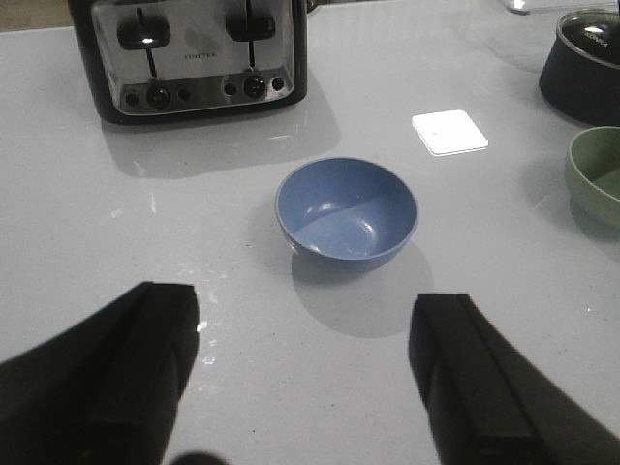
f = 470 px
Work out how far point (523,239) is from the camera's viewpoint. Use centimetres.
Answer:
about 49.7 centimetres
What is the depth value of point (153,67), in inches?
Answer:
about 21.6 inches
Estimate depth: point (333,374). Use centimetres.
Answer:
about 39.0 centimetres
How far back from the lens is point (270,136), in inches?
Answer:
about 23.9 inches
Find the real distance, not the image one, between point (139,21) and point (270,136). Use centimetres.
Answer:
about 19.5 centimetres
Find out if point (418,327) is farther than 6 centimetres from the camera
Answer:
yes
